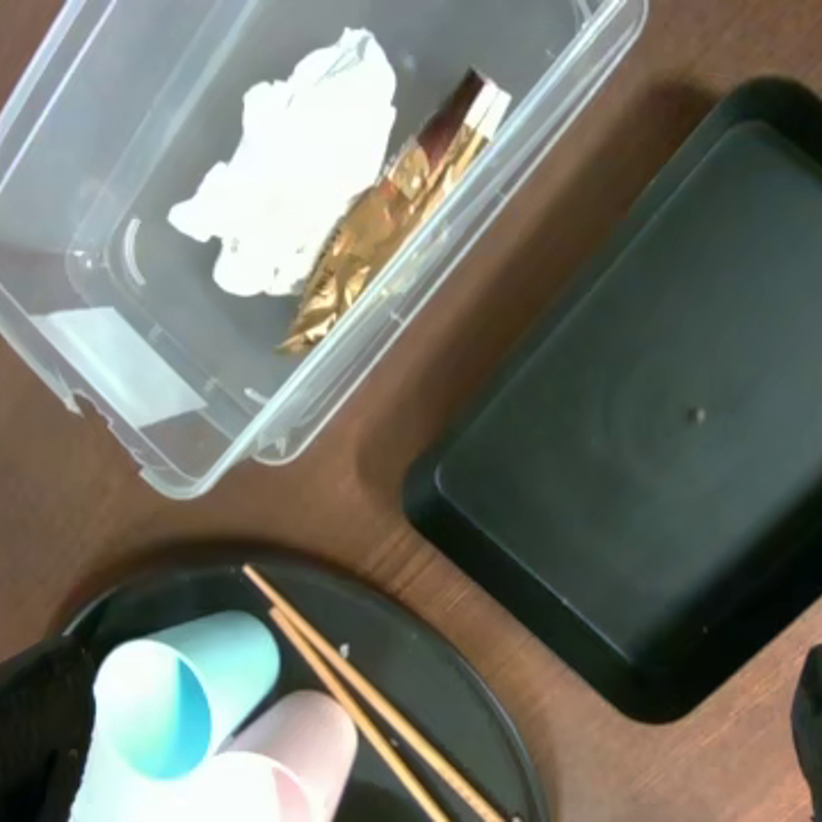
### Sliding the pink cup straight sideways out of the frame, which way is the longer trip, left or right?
Right

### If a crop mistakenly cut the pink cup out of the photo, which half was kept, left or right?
Right

